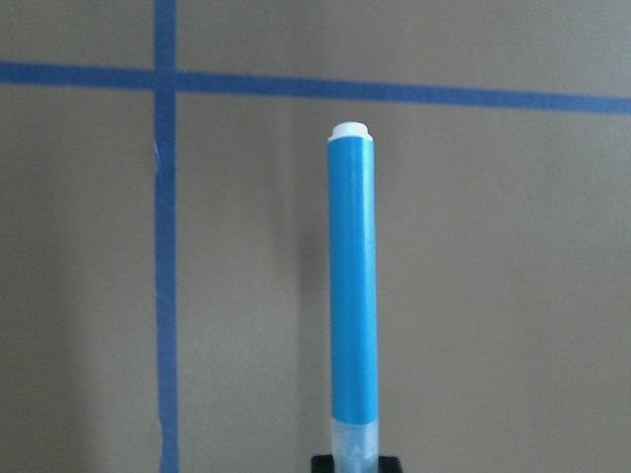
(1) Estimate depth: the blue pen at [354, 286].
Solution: 14.5 centimeters
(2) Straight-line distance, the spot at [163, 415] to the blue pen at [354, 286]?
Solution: 15.8 centimeters
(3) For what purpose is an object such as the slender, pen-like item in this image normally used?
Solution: It is normally used for writing or drawing.
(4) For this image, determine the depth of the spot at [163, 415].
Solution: 24.4 centimeters
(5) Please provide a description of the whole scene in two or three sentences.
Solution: A slender blue object with white ends, resembling a pen or marker, extends upward from the bottom edge of the view, where small dark parts are visible beside it. Behind it is a plain grey surface crossed by two blue lines, one roughly horizontal and one roughly vertical. The lines cross in the upper left part of the image.
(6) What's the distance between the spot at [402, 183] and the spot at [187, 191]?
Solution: 11.6 centimeters
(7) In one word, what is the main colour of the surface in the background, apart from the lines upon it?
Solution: Grey
